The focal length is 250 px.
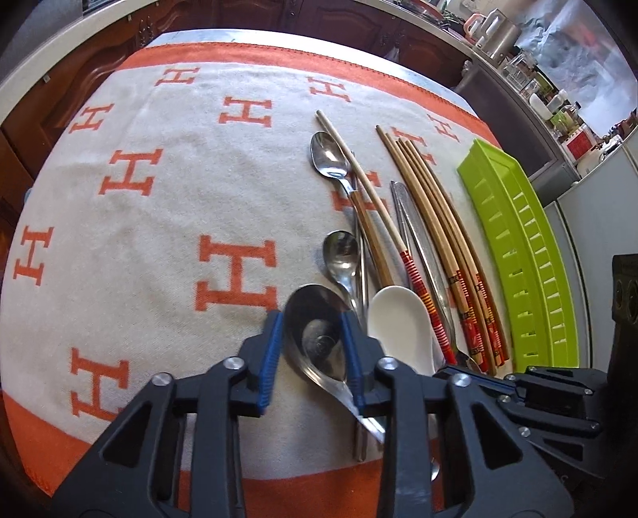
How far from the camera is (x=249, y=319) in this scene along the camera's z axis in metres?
0.124

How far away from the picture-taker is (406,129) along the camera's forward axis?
0.793 feet

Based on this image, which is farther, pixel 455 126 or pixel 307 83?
pixel 455 126

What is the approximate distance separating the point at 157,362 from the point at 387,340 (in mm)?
127

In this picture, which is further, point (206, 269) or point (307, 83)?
point (307, 83)

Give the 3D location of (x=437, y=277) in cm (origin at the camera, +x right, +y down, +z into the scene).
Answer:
(9.4, 2.0, 16.7)

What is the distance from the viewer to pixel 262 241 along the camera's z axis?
0.144 meters

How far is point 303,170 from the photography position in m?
0.174

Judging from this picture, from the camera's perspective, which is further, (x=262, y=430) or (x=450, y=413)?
(x=262, y=430)

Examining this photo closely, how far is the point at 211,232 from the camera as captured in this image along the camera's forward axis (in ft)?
0.449

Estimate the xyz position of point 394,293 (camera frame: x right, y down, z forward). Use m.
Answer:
(0.047, 0.025, 0.136)

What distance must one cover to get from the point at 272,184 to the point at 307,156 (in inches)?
1.64

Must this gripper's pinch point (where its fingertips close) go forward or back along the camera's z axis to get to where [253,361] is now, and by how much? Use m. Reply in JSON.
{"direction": "back", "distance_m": 0.050}

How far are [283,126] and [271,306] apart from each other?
147mm

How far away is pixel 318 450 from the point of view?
0.102 metres

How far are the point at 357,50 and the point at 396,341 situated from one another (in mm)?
478

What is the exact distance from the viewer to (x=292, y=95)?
21.2cm

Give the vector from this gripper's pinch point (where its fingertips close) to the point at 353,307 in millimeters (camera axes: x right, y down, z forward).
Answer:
(25, -1, 11)

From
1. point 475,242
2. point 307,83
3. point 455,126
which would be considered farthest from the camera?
point 455,126

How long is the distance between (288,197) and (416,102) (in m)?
0.281

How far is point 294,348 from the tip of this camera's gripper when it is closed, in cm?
2.1

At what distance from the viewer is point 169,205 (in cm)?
13.6

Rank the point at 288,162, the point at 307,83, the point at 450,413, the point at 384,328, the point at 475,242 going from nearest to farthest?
the point at 450,413 → the point at 384,328 → the point at 288,162 → the point at 475,242 → the point at 307,83

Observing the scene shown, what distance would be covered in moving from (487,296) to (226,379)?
210 mm

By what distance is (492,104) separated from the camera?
61.3 centimetres

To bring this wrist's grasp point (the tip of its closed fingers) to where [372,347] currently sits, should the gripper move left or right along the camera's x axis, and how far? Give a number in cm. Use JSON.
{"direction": "right", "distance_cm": 2.4}

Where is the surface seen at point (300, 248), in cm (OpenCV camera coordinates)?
(-0.7, -0.1, 14.9)
